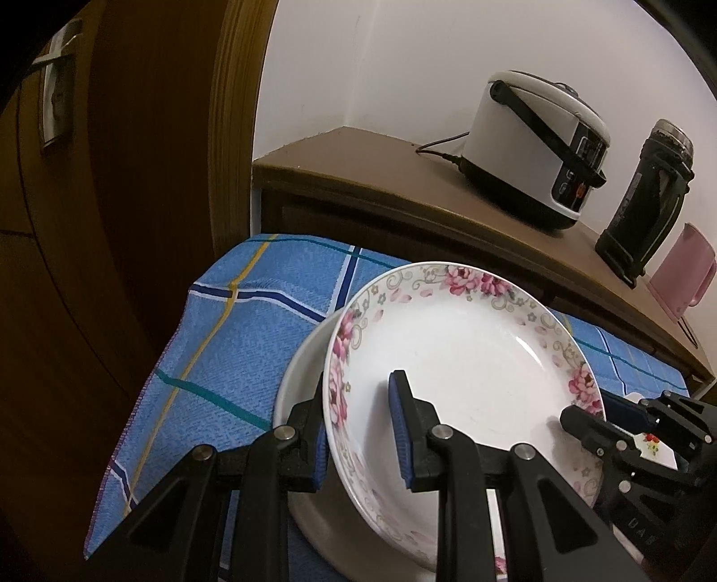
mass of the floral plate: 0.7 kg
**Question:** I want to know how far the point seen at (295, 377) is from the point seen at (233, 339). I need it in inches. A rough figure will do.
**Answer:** ~2 in

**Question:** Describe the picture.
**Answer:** A black gripper is at a floral-rimmed white plate in front of a blue checked cloth, with kitchen items on a brown wooden surface behind.

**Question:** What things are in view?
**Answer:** There are plates, a blue cloth, a rice cooker, a black flask, a pink jug, a brown wooden shelf and black gripper parts.

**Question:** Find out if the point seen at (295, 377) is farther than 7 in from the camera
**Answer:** No

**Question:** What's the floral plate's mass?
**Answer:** The floral plate has a mass of 0.7 kg.

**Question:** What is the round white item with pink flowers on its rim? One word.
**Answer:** Plate

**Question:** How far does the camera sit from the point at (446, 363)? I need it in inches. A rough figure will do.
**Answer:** ~6 in

